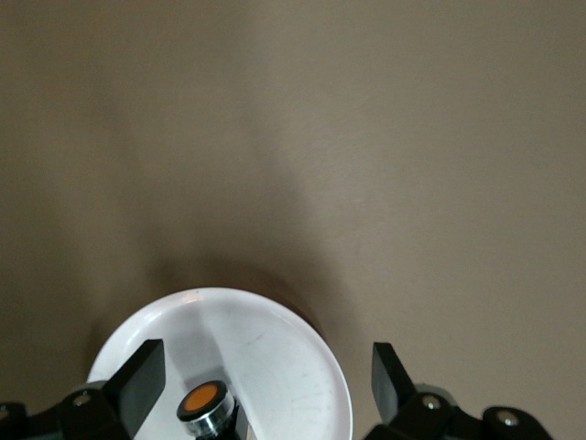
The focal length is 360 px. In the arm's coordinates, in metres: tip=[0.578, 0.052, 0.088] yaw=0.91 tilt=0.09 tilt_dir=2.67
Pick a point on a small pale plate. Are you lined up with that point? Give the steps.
Small pale plate: at (285, 358)
Going straight down, the gripper lands at: (280, 308)
Offset right in the image ≈ 0.002 m
Offset up in the image ≈ -0.040 m
Image right, in the arm's axes = (cos(yaw), sin(yaw)) = (cos(0.91), sin(0.91)) = (0.614, 0.790)
Image up, in the arm's axes = (-sin(yaw), cos(yaw)) = (-0.790, 0.614)
Move = offset right × image right + offset up × image up = 0.002 × (0.614, 0.790) + (-0.040) × (-0.790, 0.614) = (0.033, -0.023) m
Target = tip + move = (0.578, 0.052) + (0.033, -0.023) = (0.611, 0.029) m
Distance to move = √(0.033² + (-0.023)²) = 0.040 m
Lined up (within 0.02 m)? 0.040 ≥ 0.02, so no
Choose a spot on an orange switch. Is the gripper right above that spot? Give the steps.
Orange switch: at (203, 403)
Going straight down, the gripper lands at: (280, 308)
Offset right in the image ≈ -0.048 m
Offset up in the image ≈ -0.055 m
Image right, in the arm's axes = (cos(yaw), sin(yaw)) = (cos(0.91), sin(0.91)) = (0.614, 0.790)
Image up, in the arm's axes = (-sin(yaw), cos(yaw)) = (-0.790, 0.614)
Move = offset right × image right + offset up × image up = -0.048 × (0.614, 0.790) + (-0.055) × (-0.790, 0.614) = (0.014, -0.072) m
Target = tip + move = (0.578, 0.052) + (0.014, -0.072) = (0.592, -0.020) m
Distance to move = √(0.014² + (-0.072)²) = 0.073 m
Lined up (within 0.02 m)? 0.073 ≥ 0.02, so no
